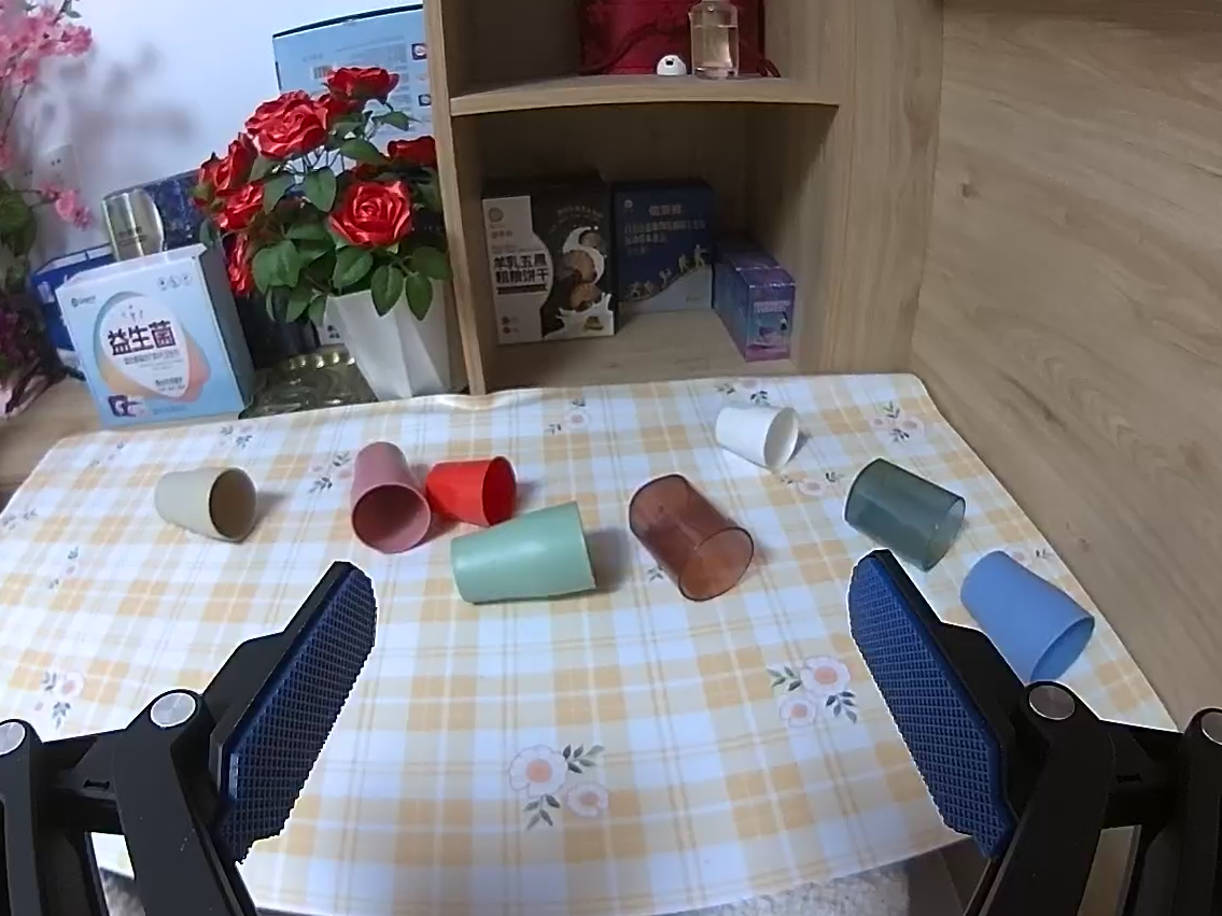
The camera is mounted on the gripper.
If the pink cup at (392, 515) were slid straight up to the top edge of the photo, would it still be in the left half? Yes
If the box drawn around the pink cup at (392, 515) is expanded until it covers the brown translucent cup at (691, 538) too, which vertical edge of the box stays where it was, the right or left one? Left
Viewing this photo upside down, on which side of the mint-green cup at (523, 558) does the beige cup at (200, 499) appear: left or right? Right
